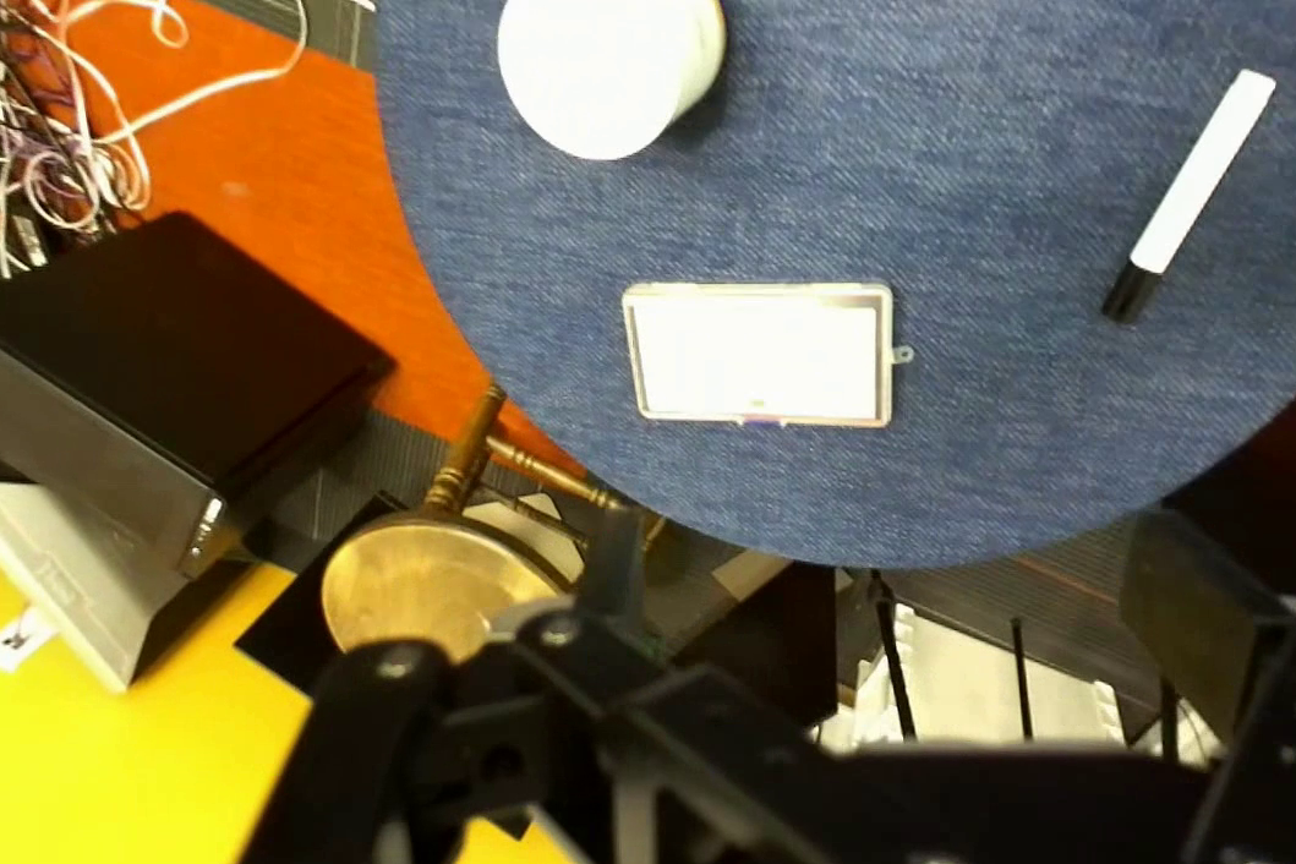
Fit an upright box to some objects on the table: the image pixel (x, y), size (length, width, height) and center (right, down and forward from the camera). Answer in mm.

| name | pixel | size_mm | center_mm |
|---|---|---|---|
| white marker | [1247, 98] | [135, 22, 16] | [287, -124, 468] |

